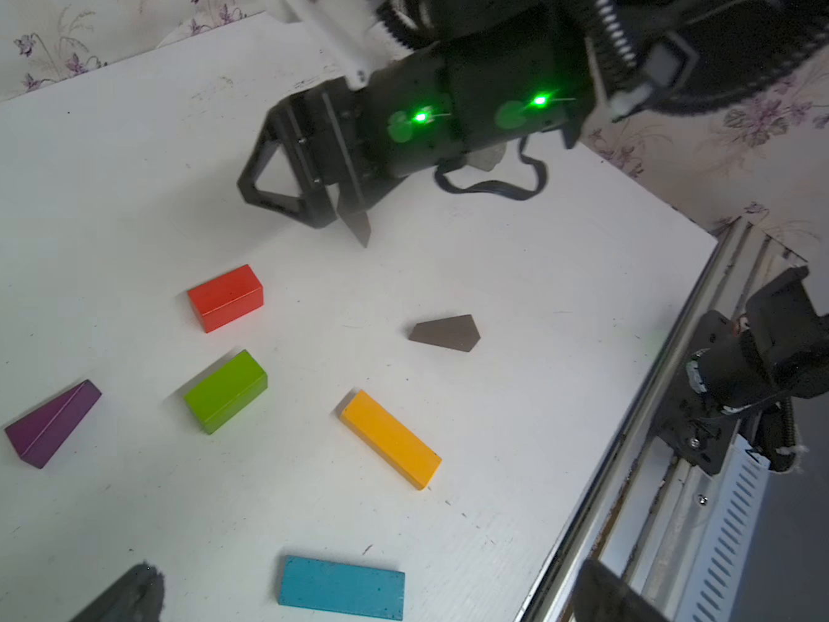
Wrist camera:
How wide does the hand have to open to take the green block at x=220, y=396? Measure in mm. A rough figure will do. Answer: 36
Give the depth of the red block at x=228, y=296 relative to the camera. Measure in mm. A rough figure will do. Answer: 374
Find the distance between the green block at x=220, y=396 and the camera. Measure in mm. A rough figure will do. Answer: 332
How far does the red block at x=228, y=296 extend at its longest? Measure in mm. A rough figure will do. Answer: 60
